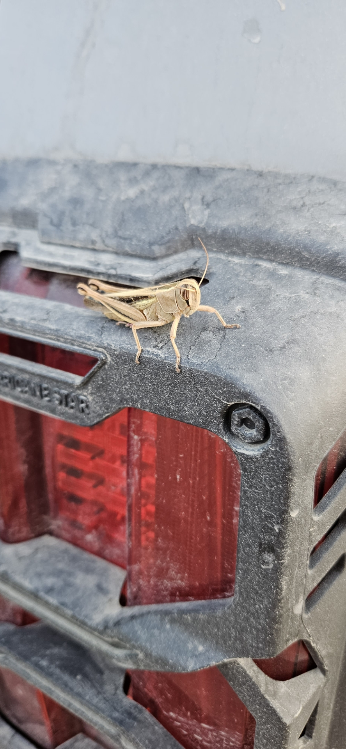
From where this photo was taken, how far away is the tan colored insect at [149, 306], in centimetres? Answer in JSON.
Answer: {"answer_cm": 25.4}
